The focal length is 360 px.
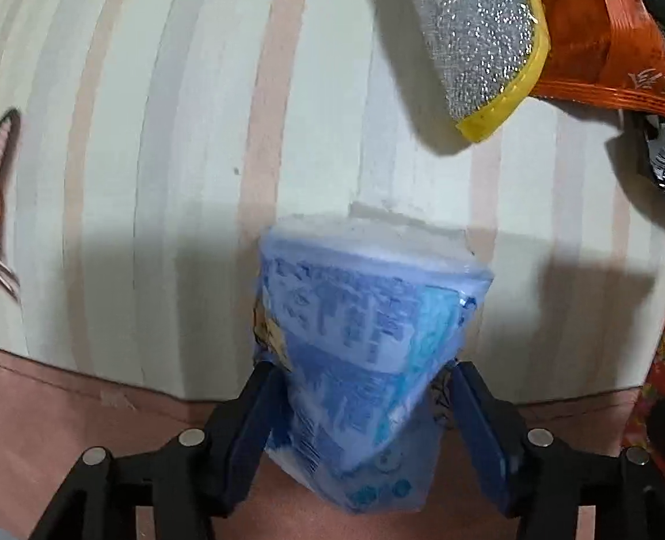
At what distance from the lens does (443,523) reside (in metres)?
0.125

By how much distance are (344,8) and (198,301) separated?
0.101m

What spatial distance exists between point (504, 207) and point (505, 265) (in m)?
0.019

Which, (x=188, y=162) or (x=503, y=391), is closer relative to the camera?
(x=188, y=162)

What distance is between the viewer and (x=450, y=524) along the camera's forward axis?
125mm

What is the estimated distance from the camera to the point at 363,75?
0.093m

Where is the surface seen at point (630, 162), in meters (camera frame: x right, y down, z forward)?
(0.121, -0.045, 0.102)

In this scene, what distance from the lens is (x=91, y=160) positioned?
92 millimetres

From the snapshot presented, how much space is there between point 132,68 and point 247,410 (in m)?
0.109

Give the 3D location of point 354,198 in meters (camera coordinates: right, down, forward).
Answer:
(0.006, -0.020, 0.099)

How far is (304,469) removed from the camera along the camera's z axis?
100mm

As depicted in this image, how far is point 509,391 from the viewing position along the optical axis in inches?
4.57

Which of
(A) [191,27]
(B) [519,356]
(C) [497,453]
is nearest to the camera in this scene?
(C) [497,453]

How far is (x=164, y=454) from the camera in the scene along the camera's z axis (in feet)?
0.211

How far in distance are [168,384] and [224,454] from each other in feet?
0.167

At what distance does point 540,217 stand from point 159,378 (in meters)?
0.139

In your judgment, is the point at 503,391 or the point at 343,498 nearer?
the point at 343,498

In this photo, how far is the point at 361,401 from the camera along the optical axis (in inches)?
3.48

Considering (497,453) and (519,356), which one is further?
(519,356)

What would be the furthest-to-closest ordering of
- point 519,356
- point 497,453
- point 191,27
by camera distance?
1. point 519,356
2. point 191,27
3. point 497,453

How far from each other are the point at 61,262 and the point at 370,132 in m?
0.112

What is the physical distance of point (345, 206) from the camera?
0.100 m

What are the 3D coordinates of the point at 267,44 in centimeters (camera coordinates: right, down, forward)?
(-2.1, -6.8, 9.0)
